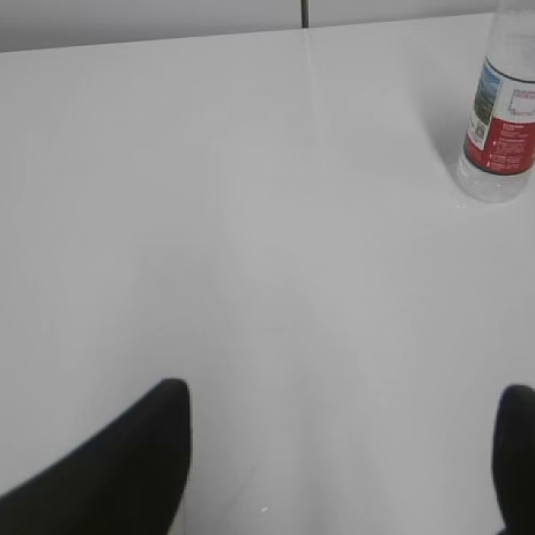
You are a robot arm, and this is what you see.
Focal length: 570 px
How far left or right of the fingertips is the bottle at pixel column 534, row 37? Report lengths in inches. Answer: right by 5.3 inches
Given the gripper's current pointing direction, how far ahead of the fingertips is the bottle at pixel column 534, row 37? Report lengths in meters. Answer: approximately 0.335 meters
